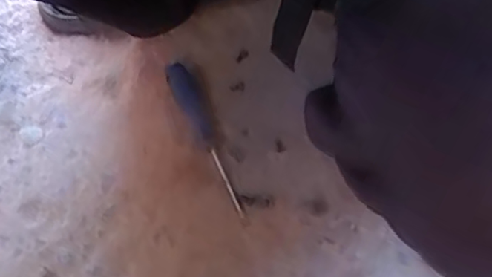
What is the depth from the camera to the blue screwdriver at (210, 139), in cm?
58.0
